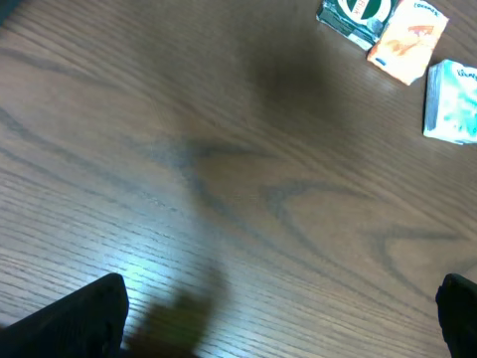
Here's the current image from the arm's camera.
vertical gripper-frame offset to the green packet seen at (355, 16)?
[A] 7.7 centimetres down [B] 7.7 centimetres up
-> B
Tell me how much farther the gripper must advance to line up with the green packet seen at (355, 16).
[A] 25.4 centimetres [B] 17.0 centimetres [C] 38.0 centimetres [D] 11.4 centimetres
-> A
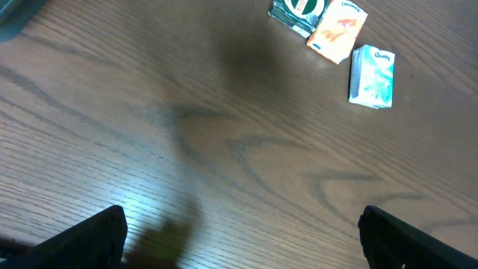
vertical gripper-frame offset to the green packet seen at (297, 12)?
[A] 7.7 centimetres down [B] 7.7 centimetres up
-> B
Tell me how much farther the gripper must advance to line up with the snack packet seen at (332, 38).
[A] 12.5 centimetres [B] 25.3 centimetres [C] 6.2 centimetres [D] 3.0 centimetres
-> B
